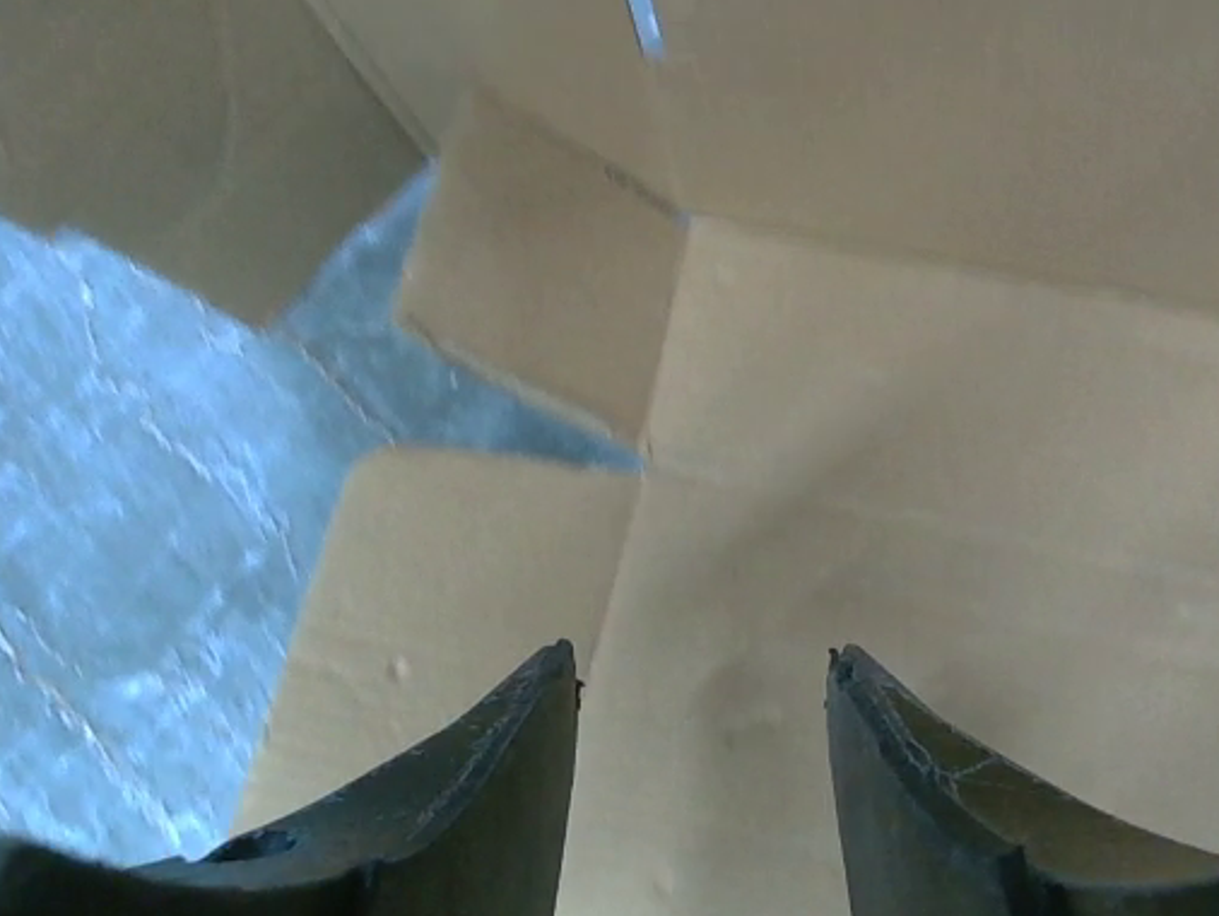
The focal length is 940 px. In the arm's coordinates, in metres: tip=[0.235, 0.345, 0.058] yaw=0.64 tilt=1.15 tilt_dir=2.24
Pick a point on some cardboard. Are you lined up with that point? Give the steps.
Cardboard: pixel (189, 124)
Where the gripper would land, going straight down: (712, 701)
Error right in the image ~ -0.091 m
Error up in the image ~ 0.097 m
Image right, in the arm's axes = (cos(yaw), sin(yaw)) = (cos(0.64), sin(0.64)) = (0.802, 0.597)
Image up, in the arm's axes = (-sin(yaw), cos(yaw)) = (-0.597, 0.802)
Move = error right * image right + error up * image up = -0.091 * (0.802, 0.597) + 0.097 * (-0.597, 0.802) = (-0.131, 0.023) m
Goal = tip + move = (0.235, 0.345) + (-0.131, 0.023) = (0.104, 0.368) m
Distance to move = sqrt((-0.131)**2 + 0.023**2) = 0.133 m
Lined up (within 0.02 m)? 0.133 >= 0.02, so no
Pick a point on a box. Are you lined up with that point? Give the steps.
Box: pixel (1025, 324)
Where the gripper would land, going straight down: (712, 701)
Error right in the image ~ 0.070 m
Error up in the image ~ 0.082 m
Image right, in the arm's axes = (cos(yaw), sin(yaw)) = (cos(0.64), sin(0.64)) = (0.802, 0.597)
Image up, in the arm's axes = (-sin(yaw), cos(yaw)) = (-0.597, 0.802)
Move = error right * image right + error up * image up = 0.070 * (0.802, 0.597) + 0.082 * (-0.597, 0.802) = (0.007, 0.108) m
Goal = tip + move = (0.235, 0.345) + (0.007, 0.108) = (0.242, 0.453) m
Distance to move = sqrt(0.007**2 + 0.108**2) = 0.108 m
Lined up (within 0.02 m)? 0.108 >= 0.02, so no
